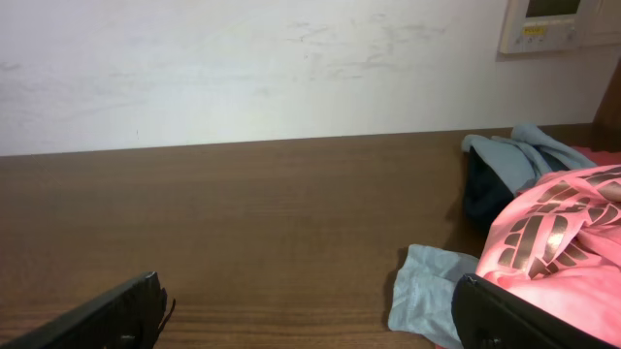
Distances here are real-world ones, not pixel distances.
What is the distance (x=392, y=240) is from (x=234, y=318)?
0.188 m

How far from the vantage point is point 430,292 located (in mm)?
262

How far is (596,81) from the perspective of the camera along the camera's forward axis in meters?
0.582

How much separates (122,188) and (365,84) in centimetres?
45.3

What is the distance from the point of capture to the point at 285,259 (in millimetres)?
345

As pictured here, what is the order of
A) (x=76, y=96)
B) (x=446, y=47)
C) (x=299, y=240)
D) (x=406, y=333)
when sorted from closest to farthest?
1. (x=406, y=333)
2. (x=299, y=240)
3. (x=446, y=47)
4. (x=76, y=96)

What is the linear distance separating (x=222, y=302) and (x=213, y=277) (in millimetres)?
37

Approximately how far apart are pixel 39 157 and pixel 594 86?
1098 millimetres

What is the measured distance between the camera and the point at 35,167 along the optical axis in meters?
0.598

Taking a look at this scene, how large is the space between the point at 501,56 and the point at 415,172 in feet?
0.923

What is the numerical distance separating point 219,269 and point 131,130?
0.427 m

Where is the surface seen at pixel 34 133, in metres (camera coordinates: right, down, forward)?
(-0.549, -0.081, 0.626)

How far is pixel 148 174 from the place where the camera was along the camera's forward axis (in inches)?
21.34

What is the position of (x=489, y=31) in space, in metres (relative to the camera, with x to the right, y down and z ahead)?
(0.314, -0.246, 0.539)

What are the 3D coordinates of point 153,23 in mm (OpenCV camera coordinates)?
(-261, -254, 529)

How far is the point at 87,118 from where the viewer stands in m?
0.611

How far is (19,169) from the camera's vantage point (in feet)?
1.948

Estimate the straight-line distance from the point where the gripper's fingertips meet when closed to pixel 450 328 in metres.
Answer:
0.200

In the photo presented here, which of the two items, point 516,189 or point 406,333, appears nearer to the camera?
point 406,333

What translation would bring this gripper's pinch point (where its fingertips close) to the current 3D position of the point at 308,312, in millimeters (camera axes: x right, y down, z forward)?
(1, 91, 190)

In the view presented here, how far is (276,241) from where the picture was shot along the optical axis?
37.1 centimetres

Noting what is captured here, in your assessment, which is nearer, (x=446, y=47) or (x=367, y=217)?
(x=367, y=217)

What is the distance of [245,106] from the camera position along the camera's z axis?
60.0 cm

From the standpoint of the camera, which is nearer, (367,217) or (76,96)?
(367,217)

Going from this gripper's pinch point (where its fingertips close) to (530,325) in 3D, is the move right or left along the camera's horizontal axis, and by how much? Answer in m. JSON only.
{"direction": "right", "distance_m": 0.046}

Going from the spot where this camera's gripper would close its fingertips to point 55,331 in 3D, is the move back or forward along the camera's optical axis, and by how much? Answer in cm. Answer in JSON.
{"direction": "back", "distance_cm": 3.6}

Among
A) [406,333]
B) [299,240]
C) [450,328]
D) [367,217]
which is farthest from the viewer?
[367,217]
